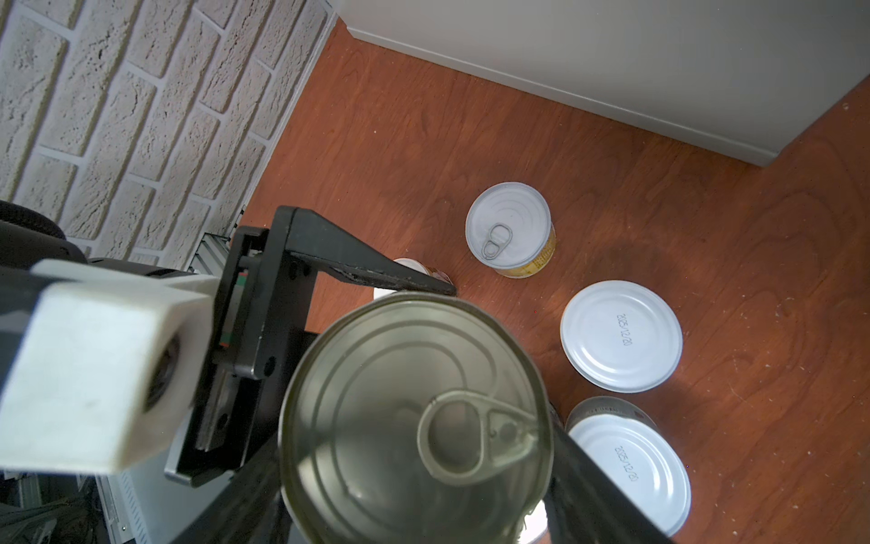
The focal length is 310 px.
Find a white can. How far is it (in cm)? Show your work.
Location: (509, 223)
Opposite edges: (466, 241), (551, 221)
Size in pixels = √((551 − 466)² + (241 − 221)²) = 87 px
Physical size ≈ 7.5 cm
Depth = focal length × physical size ÷ size in pixels = 310 × 7.5 ÷ 87 = 26.7 cm
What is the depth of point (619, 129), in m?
0.297
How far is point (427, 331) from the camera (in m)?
0.085
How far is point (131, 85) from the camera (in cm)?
44.1
